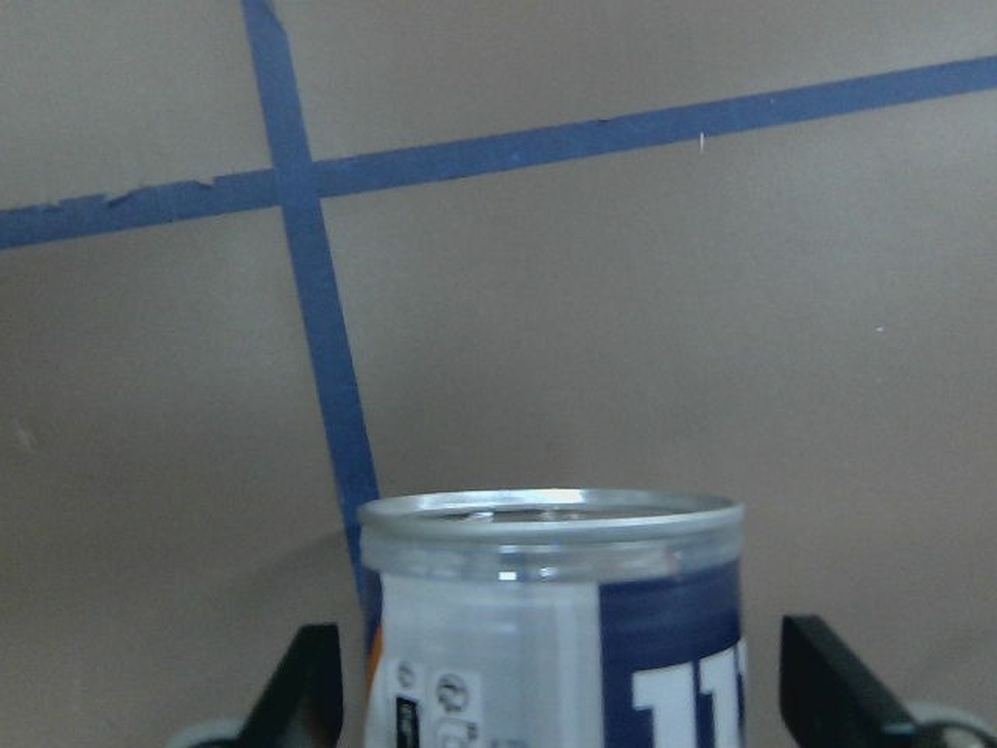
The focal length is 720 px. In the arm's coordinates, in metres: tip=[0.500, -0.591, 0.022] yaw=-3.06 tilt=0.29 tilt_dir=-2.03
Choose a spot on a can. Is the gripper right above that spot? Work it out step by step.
Can: at (553, 625)
Spot straight below the gripper: (555, 636)
Error right in the picture ≈ -0.005 m
Error up in the picture ≈ 0.007 m
Picture right, in the arm's axes = (cos(yaw), sin(yaw)) = (cos(-3.06), sin(-3.06)) = (-0.997, -0.082)
Picture up, in the arm's axes = (-sin(yaw), cos(yaw)) = (0.082, -0.997)
Move = error right × picture right + error up × picture up = -0.005 × (-0.997, -0.082) + 0.007 × (0.082, -0.997) = (0.006, -0.007) m
Goal = tip + move = (0.500, -0.591) + (0.006, -0.007) = (0.506, -0.598) m
Length of the move = √(0.006² + (-0.007)²) = 0.009 m
Lined up (within 0.02 m)? 0.009 < 0.02, so yes
